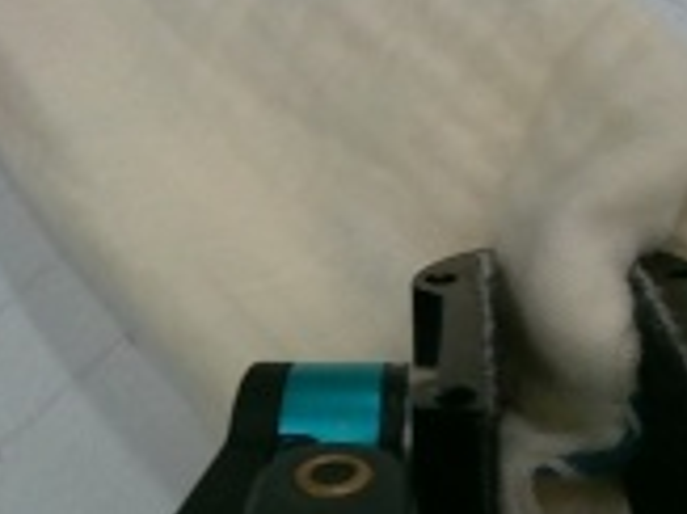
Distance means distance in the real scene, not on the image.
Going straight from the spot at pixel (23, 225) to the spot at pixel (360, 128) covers 5.8 cm.
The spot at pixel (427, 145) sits 12.3 cm from the camera.
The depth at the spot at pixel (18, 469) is 13.0 cm.
